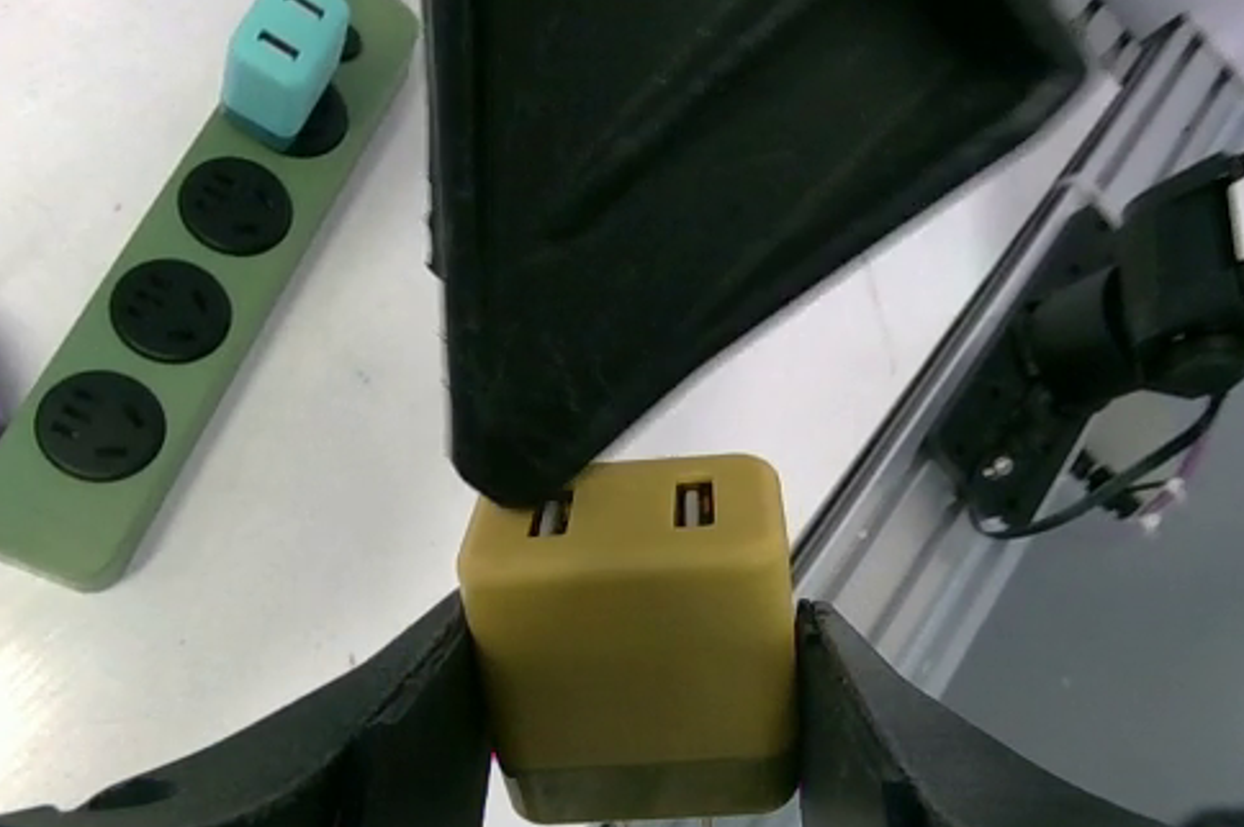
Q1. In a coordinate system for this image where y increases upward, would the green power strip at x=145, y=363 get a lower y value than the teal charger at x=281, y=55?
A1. yes

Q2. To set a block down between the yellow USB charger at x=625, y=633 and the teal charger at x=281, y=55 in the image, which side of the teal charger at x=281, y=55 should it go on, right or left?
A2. right

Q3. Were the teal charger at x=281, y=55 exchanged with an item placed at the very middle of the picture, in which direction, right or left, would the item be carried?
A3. left

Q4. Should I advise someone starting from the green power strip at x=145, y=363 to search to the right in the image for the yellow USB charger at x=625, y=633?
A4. yes

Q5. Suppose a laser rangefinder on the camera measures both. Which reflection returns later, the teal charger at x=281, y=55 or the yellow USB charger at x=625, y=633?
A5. the teal charger

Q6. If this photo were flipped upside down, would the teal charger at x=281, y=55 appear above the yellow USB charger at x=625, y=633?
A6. no

